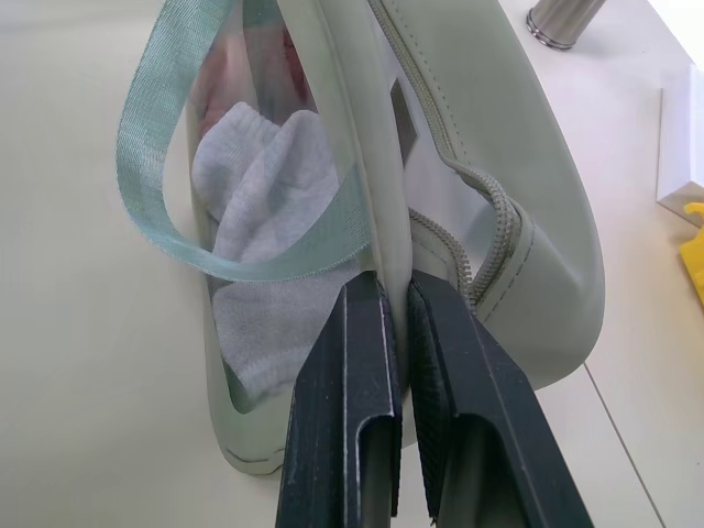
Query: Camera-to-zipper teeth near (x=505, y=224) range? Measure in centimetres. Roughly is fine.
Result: ~9 centimetres
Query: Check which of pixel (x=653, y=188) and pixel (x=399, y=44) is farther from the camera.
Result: Pixel (x=653, y=188)
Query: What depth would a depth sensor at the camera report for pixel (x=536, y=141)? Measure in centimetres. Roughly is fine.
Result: ~12 centimetres
